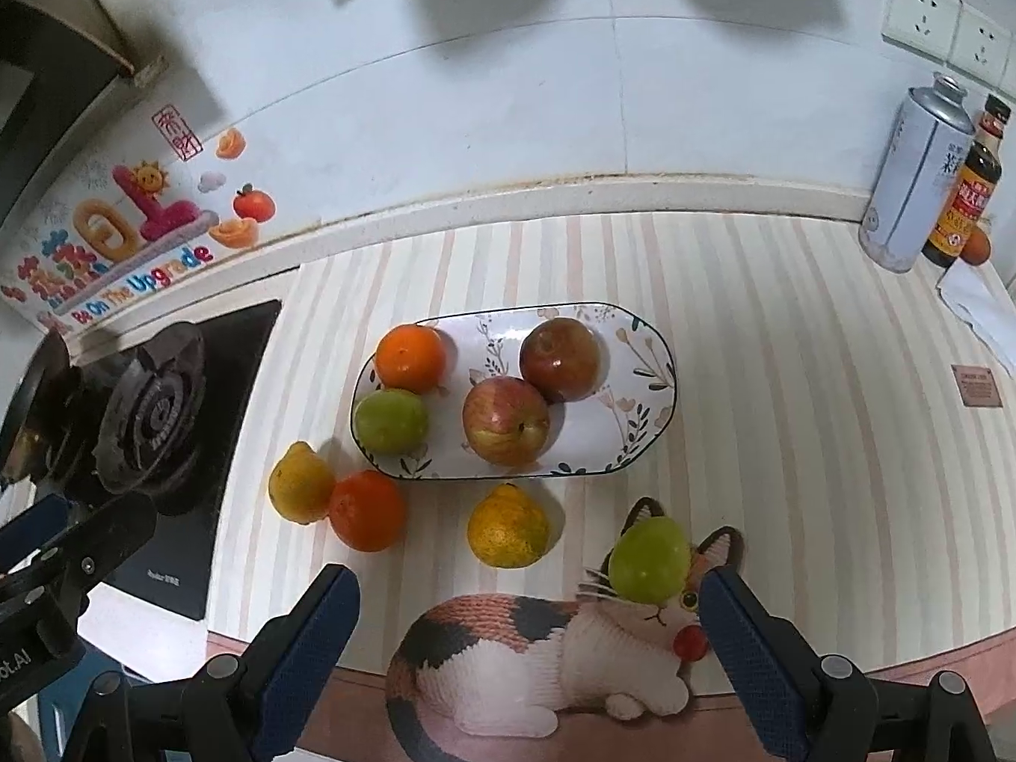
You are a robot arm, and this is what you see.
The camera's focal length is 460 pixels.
### what move in the camera's directions, left/right, up/down and forward/back, gets the lemon at (507, 527) to where the green fruit at (652, 557) is?
[a] 9.3 centimetres left, then 1.8 centimetres down, then 1.8 centimetres back
[b] 9.3 centimetres right, then 1.8 centimetres down, then 1.8 centimetres back
b

### Is the dark red apple at (507, 422) narrow enough for a 4 centimetres grip?
[a] Yes
[b] No
b

### Toward the dark red apple at (507, 422), does the green fruit at (652, 557) need to move up or down in the image?
[a] down
[b] up
b

### In the robot's view, is the lemon at (507, 527) narrower than 3.2 centimetres?
[a] Yes
[b] No
b

